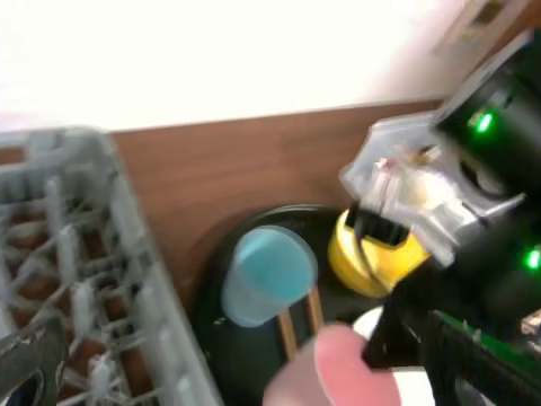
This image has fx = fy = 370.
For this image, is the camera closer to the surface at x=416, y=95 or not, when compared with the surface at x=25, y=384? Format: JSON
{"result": false}
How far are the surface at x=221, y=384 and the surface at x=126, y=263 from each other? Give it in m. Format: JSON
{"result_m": 0.141}
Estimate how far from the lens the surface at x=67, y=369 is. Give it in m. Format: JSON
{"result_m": 0.288}
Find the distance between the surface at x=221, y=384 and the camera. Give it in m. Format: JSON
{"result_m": 0.334}
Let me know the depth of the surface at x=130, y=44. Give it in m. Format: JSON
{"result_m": 0.417}
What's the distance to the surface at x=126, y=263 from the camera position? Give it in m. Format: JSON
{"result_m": 0.326}
